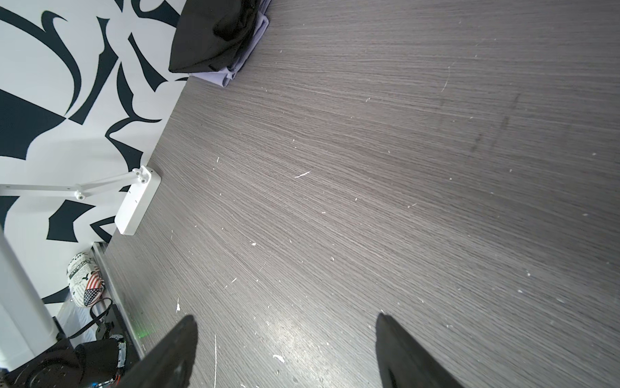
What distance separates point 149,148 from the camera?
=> It's roughly 59.7 cm from the lens.
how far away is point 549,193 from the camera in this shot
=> It's roughly 21.0 cm from the lens.
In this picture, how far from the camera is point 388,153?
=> The camera is 28.1 cm from point 388,153.
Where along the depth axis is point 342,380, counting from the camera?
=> Its depth is about 24.2 cm.
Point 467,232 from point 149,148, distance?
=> I get 70.8 cm.
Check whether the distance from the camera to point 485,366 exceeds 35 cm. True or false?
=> False.
